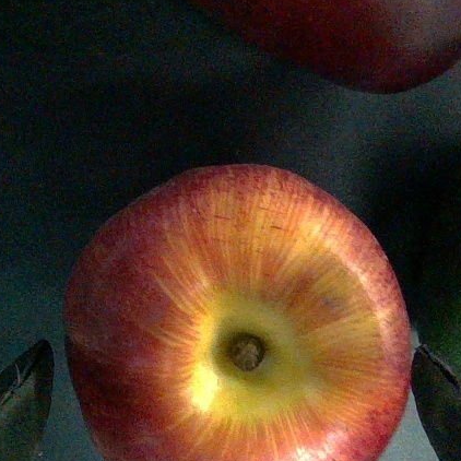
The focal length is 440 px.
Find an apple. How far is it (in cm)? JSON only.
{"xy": [174, 268], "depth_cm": 7.7}
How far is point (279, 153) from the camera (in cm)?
13.9
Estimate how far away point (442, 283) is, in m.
0.12
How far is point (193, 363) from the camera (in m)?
0.08
